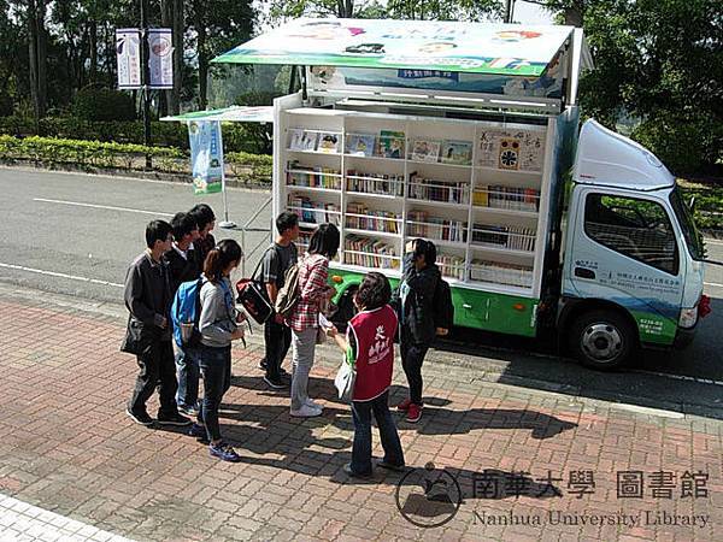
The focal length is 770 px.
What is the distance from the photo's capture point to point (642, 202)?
7.79 meters

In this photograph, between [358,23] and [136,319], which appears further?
[358,23]

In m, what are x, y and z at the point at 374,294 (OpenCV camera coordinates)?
(0.09, 0.16, 5.36)

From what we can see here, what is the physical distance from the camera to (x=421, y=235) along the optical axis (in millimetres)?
8492

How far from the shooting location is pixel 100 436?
20.5 feet

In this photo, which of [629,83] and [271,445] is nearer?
[271,445]

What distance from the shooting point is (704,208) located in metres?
16.3

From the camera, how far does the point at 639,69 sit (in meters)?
21.4

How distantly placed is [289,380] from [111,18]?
2897 cm

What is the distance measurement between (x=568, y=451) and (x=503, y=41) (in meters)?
4.23

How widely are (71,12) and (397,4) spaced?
16.7m

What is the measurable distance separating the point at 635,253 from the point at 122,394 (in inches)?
204

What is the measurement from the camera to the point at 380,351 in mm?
5449

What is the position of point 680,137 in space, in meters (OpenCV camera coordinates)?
(8.46, -3.53, 20.44)

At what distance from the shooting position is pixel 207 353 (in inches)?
222

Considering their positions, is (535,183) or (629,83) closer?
(535,183)

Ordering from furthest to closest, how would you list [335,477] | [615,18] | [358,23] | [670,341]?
[615,18] > [358,23] > [670,341] > [335,477]

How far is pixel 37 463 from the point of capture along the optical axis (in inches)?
228

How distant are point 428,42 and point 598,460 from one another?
4.60 metres

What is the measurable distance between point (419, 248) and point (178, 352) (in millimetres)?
2347

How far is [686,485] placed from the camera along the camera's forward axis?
578 centimetres

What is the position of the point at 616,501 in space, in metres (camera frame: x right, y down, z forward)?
(1.82, 1.65, 5.51)

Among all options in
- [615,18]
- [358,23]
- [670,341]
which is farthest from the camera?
[615,18]
